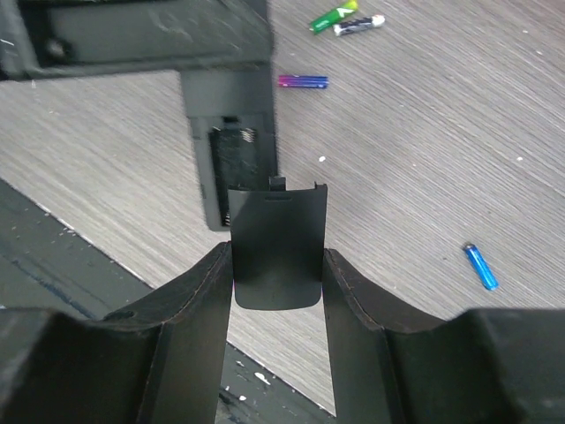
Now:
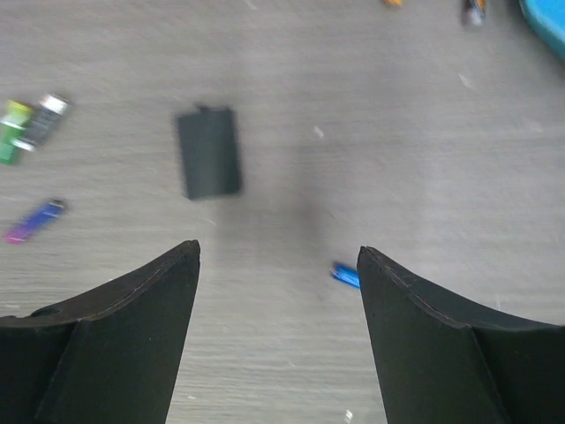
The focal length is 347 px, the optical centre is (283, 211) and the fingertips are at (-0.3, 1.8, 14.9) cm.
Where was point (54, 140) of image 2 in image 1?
[352, 38]
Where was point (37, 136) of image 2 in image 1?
[347, 27]
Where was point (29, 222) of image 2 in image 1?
[297, 78]
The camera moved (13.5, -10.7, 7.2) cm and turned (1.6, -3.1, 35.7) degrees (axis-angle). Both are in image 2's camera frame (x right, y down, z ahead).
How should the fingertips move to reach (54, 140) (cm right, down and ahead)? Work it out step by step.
Match in image 1: (352, 38)
Lens distortion: small
Corrected for the turn = (352, 38) rotated by (-1.6, 3.1, -35.7) degrees = (259, 36)
Shift in x = 259 − 54 = 205 px
Pixels from centre = 259 − 283 = -24 px
Depth = (focal length × move right − pixels from centre × move ahead) ÷ shift = (347 × 13.5 − (-24) × 7.2) ÷ 205 = (4684.5 − (-172.8)) ÷ 205 = 4857.3 ÷ 205 = 23.7 cm
Right of the camera ≈ -15.9 cm
Down from the camera ≈ -4.9 cm
From the fingertips = (right, down, depth) − fingertips = (-15.9, -4.9, 23.7) − (-0.3, 1.8, 14.9) = (-15.6, -6.7, 8.8) cm
Would the fingertips close on that exact spot? no
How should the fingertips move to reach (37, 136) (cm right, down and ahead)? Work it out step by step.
Match in image 1: (347, 27)
Lens distortion: small
Corrected for the turn = (347, 27) rotated by (-1.6, 3.1, -35.7) degrees = (249, 30)
Shift in x = 249 − 37 = 212 px
Pixels from centre = 249 − 283 = -34 px
Depth = (focal length × move right − pixels from centre × move ahead) ÷ shift = (347 × 13.5 − (-34) × 7.2) ÷ 212 = (4684.5 − (-244.8)) ÷ 212 = 4929.3 ÷ 212 = 23.3 cm
Right of the camera ≈ -16.8 cm
Down from the camera ≈ -5.1 cm
From the fingertips = (right, down, depth) − fingertips = (-16.8, -5.1, 23.3) − (-0.3, 1.8, 14.9) = (-16.5, -6.9, 8.4) cm
Would the fingertips close on that exact spot? no
